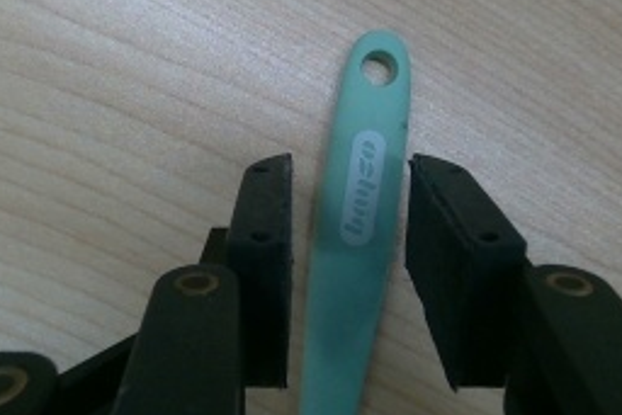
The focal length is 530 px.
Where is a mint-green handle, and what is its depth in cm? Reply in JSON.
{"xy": [355, 207], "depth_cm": 9.6}
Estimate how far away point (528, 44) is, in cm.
12.2
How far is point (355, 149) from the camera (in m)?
0.096
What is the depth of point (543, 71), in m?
0.122
